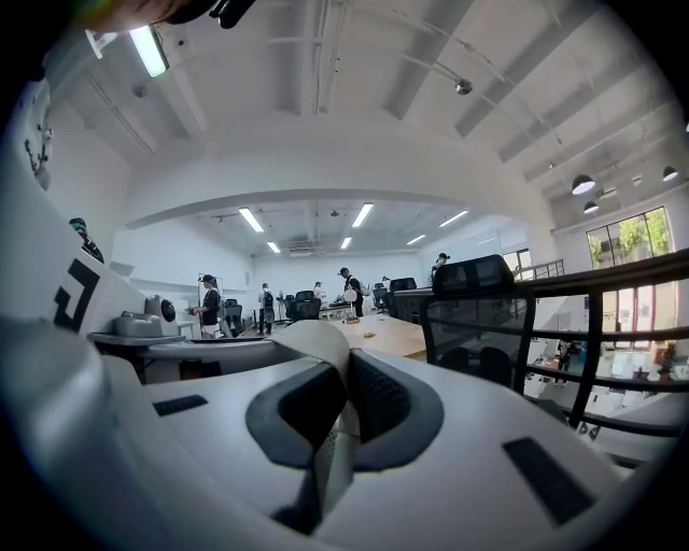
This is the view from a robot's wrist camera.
distance from camera to pixel (357,324), in m? A rough figure will do.
Answer: Looks like 1.5 m.
For this photo, is pixel (398,163) or pixel (211,315) closer to the camera?
Answer: That's pixel (398,163).
Can you tell how far pixel (197,277) is from the camera, in m? A rough figure will do.
Answer: Around 3.0 m.
Given 10 m, is pixel (360,244) nearer the camera than that? (yes/no)
Answer: Yes
What depth does the camera see pixel (317,255) at, in m? A rough figure will do.
Answer: 5.5 m, roughly.
